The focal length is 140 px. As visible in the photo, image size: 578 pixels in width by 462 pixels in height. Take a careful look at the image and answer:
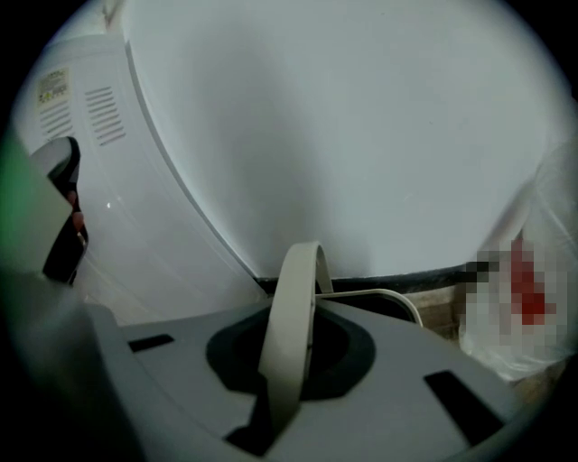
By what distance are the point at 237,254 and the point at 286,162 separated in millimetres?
258

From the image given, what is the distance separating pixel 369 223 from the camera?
0.632 feet

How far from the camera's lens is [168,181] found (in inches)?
7.73

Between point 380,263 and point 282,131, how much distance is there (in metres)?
0.278

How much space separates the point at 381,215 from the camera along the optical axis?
7.04 inches

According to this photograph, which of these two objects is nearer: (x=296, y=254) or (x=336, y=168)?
(x=296, y=254)

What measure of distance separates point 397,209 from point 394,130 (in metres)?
0.107

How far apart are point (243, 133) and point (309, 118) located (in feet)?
0.284

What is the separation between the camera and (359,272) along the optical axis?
265 mm

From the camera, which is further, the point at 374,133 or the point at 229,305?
the point at 229,305

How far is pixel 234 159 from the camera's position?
0.586 feet

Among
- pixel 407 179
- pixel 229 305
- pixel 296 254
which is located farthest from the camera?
pixel 229 305

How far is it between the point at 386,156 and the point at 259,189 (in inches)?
7.07

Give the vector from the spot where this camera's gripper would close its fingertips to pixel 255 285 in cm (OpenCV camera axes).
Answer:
(-9.4, 10.8, 27.3)

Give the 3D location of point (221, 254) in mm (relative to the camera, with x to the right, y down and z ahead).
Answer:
(-161, 55, 303)

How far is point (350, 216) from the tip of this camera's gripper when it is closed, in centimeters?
15.3

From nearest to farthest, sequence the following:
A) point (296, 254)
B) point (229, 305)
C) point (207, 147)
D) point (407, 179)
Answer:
point (296, 254) < point (407, 179) < point (207, 147) < point (229, 305)

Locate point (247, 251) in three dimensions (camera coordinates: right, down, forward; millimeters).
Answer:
(-99, 49, 315)

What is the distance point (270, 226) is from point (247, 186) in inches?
3.26

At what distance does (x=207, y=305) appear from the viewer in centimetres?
25.0

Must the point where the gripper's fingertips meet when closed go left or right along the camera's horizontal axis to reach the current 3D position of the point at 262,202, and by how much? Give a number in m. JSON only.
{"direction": "left", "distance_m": 0.037}

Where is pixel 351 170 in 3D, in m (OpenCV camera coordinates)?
(0.078, -0.076, 0.154)

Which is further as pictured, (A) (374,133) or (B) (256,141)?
(B) (256,141)

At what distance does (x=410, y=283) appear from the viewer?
23.6 centimetres

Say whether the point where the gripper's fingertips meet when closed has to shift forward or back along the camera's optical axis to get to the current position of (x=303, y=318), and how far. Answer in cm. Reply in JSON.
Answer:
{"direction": "back", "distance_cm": 3.8}

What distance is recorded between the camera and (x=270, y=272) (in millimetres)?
349

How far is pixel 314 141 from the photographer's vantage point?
0.143 m
